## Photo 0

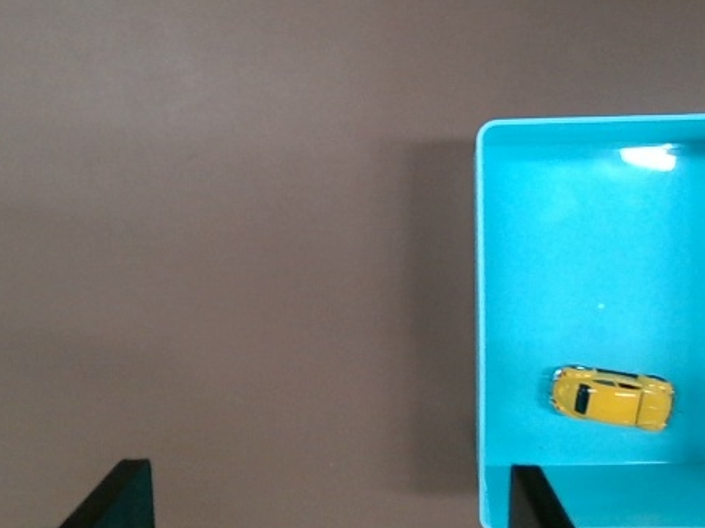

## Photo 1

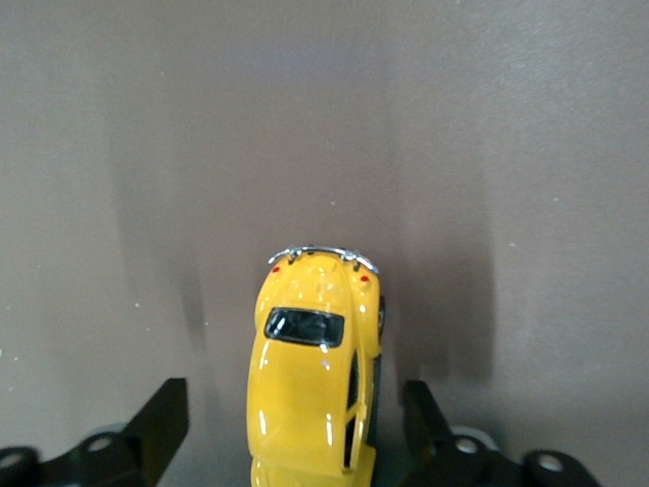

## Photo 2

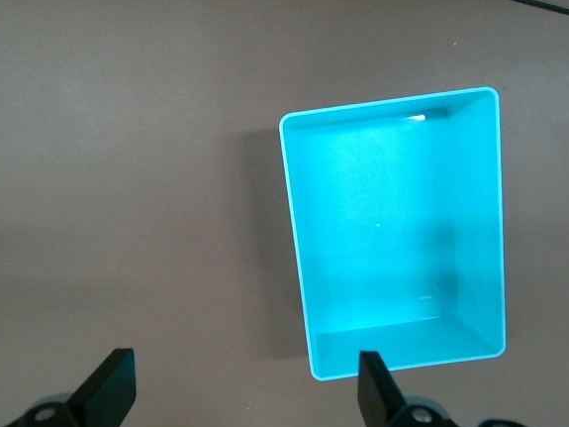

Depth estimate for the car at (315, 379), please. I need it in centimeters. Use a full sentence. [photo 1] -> The car at (315, 379) has a depth from the camera of 12.5 cm.
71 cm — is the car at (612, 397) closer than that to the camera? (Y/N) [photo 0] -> Y
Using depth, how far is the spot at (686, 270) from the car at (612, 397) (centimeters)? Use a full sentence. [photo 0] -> A string stretched from the spot at (686, 270) to the car at (612, 397) would measure 13.1 cm.
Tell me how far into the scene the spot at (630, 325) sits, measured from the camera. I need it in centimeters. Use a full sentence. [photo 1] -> The camera sees the spot at (630, 325) at a depth of 12.4 cm.
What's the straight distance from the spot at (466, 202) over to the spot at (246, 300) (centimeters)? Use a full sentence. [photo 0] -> The actual distance between the spot at (466, 202) and the spot at (246, 300) is close to 21.9 cm.
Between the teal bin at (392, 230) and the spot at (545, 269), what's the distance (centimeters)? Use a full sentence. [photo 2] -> The distance from the teal bin at (392, 230) to the spot at (545, 269) is 23.4 cm.
